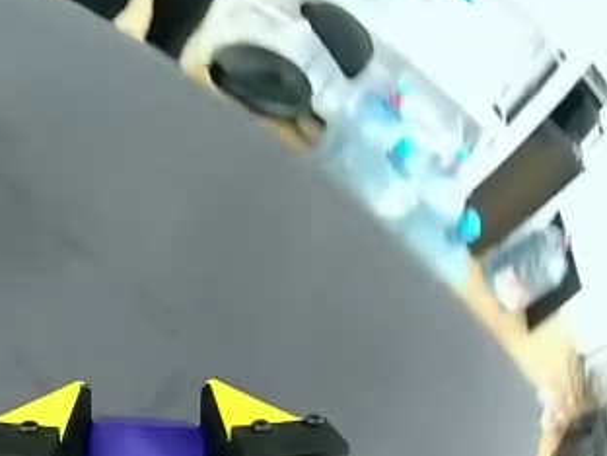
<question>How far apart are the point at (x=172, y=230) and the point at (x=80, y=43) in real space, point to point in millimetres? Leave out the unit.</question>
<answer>226</answer>
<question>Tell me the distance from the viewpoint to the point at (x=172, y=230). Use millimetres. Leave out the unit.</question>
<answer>281</answer>
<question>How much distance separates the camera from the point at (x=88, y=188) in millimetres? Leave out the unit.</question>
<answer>263</answer>
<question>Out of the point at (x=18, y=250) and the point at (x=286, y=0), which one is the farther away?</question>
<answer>point at (x=286, y=0)</answer>
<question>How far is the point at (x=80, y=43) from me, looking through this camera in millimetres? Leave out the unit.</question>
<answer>333</answer>
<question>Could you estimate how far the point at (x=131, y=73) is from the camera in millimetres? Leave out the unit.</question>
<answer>341</answer>
